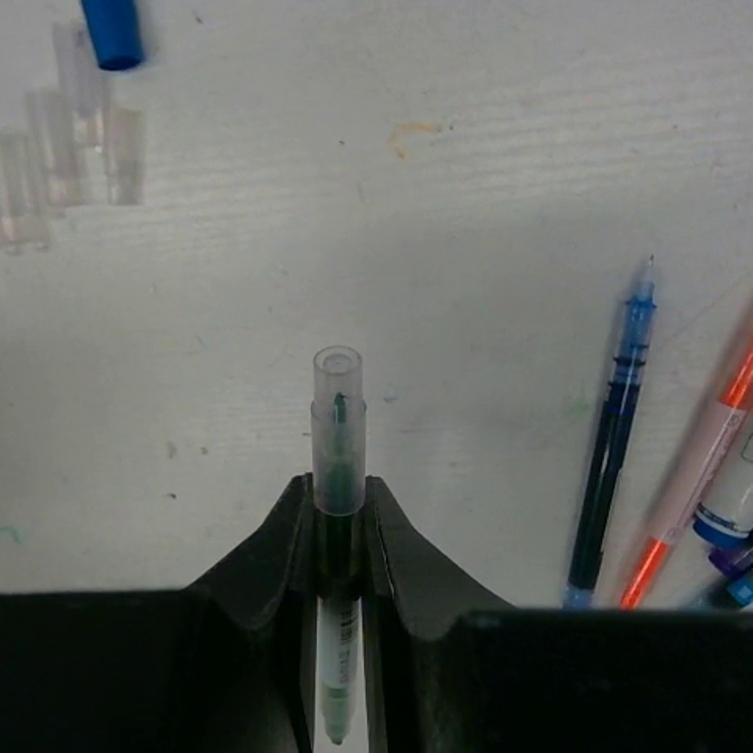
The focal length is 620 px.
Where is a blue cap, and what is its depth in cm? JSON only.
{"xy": [115, 30], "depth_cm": 19.9}
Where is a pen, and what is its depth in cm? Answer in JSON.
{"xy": [720, 419], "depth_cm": 18.2}
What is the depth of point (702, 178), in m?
0.173
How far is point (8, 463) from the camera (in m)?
0.278
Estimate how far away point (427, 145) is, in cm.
19.2
